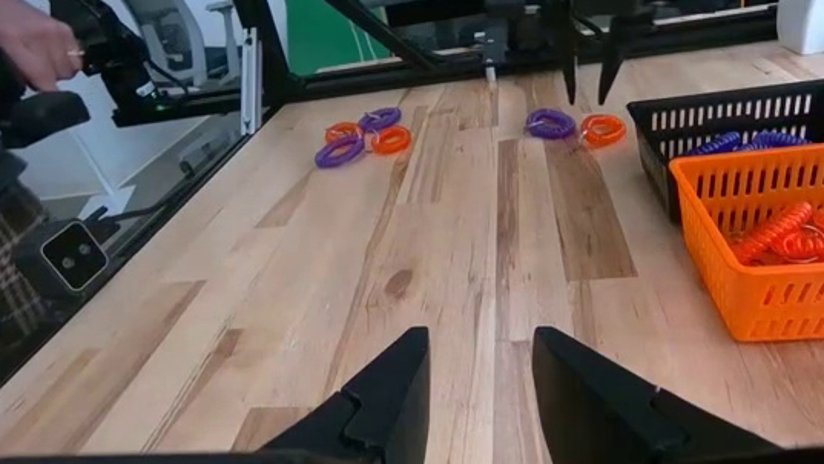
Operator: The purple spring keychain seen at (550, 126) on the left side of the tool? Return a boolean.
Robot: False
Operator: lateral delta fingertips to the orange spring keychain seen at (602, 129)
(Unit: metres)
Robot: right by 0.147
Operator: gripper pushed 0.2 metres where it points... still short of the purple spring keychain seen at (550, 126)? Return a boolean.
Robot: True
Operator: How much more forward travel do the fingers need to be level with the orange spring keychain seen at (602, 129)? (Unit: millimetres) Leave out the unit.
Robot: 401
